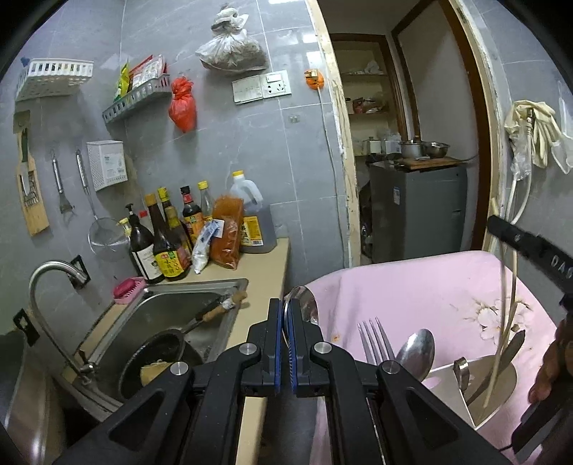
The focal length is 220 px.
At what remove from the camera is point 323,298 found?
44.7 cm

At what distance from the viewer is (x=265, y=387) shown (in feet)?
0.209

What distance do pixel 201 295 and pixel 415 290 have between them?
506 mm

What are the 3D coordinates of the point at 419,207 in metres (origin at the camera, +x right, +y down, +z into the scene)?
(0.730, -0.223, 1.004)

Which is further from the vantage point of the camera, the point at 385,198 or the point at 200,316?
the point at 385,198

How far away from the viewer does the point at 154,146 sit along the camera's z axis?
63.2cm

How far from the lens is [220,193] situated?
2.293 feet

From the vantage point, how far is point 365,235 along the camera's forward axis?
1.725m

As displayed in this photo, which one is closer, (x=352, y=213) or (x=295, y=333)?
(x=295, y=333)

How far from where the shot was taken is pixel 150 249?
1.888ft

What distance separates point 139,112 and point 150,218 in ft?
1.453

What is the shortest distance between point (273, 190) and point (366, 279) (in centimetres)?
41.4

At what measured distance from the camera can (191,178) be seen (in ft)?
2.230

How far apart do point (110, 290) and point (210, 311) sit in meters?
0.385

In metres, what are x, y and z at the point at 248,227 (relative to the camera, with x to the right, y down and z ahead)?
(-0.101, -0.063, 0.638)

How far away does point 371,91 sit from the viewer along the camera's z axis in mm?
1530

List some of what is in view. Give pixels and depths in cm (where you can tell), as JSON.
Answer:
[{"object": "tap", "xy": [34, 289]}, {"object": "pink flowered cloth", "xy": [412, 286], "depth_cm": 39.8}, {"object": "steel utensil holder", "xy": [476, 386]}, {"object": "dark pan", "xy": [158, 354], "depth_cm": 44.9}, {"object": "fork", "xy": [374, 340]}, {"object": "chopstick", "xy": [502, 322]}]

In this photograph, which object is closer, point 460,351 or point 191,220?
point 460,351
